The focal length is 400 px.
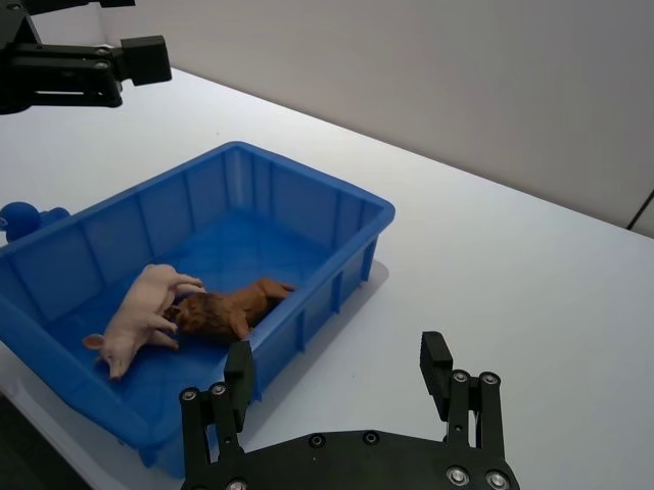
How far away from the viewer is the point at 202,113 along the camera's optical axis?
1.931 ft

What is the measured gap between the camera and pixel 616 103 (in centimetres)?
41.0

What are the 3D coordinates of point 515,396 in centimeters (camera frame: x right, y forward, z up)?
(13.7, 28.6, -10.8)

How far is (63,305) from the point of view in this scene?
11.59 inches

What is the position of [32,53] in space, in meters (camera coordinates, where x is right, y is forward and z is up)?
(-0.120, 0.164, 0.079)

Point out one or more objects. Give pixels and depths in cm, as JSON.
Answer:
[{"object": "brown lion", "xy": [230, 309], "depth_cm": 28.1}, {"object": "blue box", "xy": [307, 176], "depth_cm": 35.7}, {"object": "pale pink pig", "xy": [143, 311], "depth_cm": 27.3}]

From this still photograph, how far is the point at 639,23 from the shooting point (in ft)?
1.216

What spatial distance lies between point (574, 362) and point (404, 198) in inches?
9.35

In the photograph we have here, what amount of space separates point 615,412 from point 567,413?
0.036 m

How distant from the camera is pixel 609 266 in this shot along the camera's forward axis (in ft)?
1.316

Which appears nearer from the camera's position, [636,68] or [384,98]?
[636,68]

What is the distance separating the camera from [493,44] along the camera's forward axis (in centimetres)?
44.3

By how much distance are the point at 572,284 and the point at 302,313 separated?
0.903 ft

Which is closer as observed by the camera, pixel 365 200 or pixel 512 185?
pixel 365 200

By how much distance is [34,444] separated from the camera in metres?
0.249

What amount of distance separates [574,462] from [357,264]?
0.196 meters

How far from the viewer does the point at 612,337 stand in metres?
0.334

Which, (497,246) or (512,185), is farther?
(512,185)
